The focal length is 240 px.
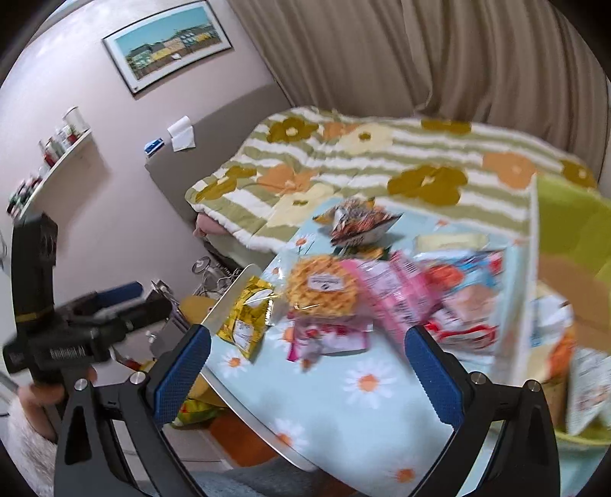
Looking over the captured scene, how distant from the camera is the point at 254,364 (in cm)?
31.4

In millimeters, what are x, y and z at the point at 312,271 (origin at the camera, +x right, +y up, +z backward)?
(7, -13, -282)

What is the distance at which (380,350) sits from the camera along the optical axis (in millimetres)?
268

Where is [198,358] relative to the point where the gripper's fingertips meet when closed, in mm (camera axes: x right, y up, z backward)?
(-51, -8, 37)

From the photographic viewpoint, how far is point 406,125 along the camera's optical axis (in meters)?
0.955

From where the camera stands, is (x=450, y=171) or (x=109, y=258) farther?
(x=109, y=258)

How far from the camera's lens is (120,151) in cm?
84.2

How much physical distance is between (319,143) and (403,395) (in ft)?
3.940

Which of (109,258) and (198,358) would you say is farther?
(109,258)

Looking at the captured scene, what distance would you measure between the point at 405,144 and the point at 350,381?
99.8 centimetres

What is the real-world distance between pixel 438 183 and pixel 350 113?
110.0 cm

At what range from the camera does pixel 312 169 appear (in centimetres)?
100.1

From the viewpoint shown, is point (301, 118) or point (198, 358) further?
point (301, 118)

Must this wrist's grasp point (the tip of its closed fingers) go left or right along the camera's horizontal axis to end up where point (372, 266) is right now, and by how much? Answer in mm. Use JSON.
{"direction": "right", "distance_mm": 63}

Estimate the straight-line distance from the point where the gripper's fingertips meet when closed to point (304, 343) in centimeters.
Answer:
15.4

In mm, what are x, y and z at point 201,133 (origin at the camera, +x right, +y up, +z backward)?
(-597, 724, -1086)

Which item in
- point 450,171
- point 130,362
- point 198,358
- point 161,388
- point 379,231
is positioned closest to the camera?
point 161,388

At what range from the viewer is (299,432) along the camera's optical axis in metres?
0.227

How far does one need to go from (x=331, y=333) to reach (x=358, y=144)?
98.8 centimetres

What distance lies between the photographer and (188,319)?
867mm

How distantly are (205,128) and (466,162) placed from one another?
1323 mm

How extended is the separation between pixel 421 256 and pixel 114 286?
1.472 metres

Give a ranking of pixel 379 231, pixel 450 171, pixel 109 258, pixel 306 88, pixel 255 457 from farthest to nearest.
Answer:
pixel 306 88, pixel 109 258, pixel 255 457, pixel 450 171, pixel 379 231

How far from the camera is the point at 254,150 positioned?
45.69 inches

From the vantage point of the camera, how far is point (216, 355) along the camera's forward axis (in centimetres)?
33.9

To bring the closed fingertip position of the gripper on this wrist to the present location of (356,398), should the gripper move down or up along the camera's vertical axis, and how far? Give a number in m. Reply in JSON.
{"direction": "down", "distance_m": 0.127}

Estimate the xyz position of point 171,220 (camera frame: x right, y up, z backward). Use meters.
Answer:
(-0.790, 0.238, -1.186)
